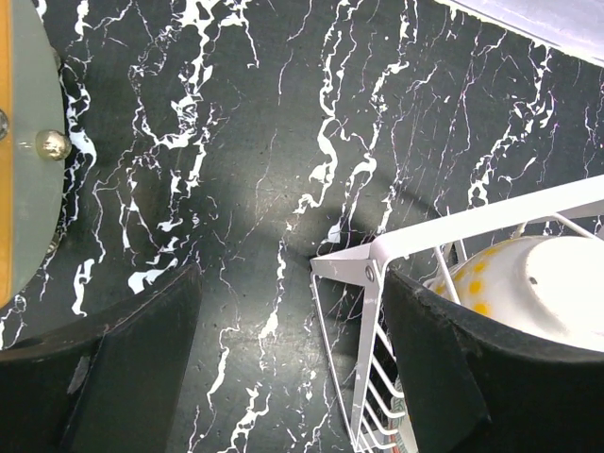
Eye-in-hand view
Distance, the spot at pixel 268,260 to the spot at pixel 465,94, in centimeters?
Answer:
Somewhere around 26cm.
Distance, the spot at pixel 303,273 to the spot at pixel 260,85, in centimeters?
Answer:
Somewhere around 18cm.
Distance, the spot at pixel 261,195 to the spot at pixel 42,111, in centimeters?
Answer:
Somewhere around 18cm.
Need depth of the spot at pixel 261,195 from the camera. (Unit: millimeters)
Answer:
That's 353mm.
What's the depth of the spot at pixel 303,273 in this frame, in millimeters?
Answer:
364mm.
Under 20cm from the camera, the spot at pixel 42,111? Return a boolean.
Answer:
False
